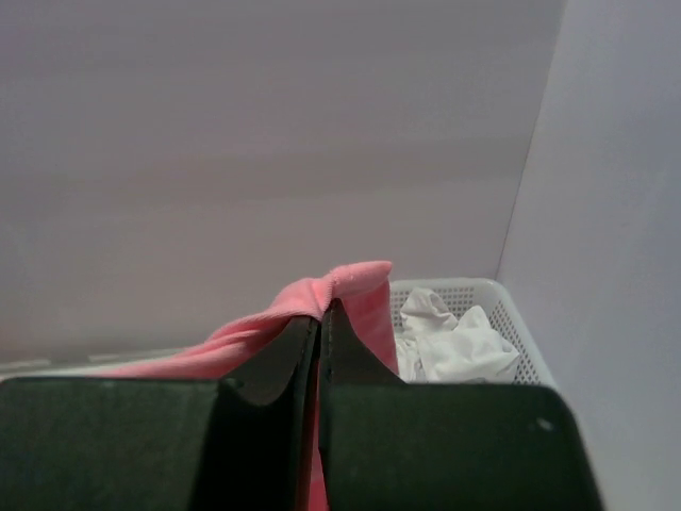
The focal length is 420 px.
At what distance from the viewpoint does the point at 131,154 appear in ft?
1.913

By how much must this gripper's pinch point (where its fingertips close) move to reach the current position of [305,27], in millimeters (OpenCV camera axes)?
(-37, -304, 358)

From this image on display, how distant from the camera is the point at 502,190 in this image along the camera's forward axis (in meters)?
0.679

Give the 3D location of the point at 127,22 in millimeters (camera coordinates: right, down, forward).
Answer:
(-252, -282, 486)

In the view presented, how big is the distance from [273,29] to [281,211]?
10.18 inches

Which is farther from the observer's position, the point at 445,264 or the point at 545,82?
the point at 445,264

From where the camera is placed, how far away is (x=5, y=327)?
2.496 ft

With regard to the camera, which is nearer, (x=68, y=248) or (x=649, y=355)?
(x=649, y=355)

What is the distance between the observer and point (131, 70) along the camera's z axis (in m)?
0.518

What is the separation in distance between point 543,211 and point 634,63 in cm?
23.1

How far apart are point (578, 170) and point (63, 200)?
0.725m

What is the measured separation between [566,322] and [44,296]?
853mm

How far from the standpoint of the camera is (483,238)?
0.739 m

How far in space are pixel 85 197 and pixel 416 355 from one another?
578 millimetres

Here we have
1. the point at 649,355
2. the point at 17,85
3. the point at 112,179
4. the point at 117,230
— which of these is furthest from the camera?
the point at 117,230

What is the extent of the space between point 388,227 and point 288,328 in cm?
60.4

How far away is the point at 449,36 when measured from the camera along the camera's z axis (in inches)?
20.83

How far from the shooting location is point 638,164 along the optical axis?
432 mm

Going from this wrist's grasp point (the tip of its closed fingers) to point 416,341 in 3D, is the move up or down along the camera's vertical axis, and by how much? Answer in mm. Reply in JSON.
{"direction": "down", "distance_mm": 123}

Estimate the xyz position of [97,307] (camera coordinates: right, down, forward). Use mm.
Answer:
(-443, 82, 752)

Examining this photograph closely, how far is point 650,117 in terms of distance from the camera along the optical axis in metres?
0.414

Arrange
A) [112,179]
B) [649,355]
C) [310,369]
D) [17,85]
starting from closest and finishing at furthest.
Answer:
1. [310,369]
2. [649,355]
3. [17,85]
4. [112,179]

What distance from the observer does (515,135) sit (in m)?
0.620

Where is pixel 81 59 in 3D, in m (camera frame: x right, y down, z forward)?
(-0.318, -0.248, 0.504)

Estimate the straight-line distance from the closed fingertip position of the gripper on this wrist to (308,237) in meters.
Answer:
0.557

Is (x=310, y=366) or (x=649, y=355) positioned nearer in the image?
(x=310, y=366)

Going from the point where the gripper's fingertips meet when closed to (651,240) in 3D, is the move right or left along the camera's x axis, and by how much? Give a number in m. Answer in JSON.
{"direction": "right", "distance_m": 0.328}
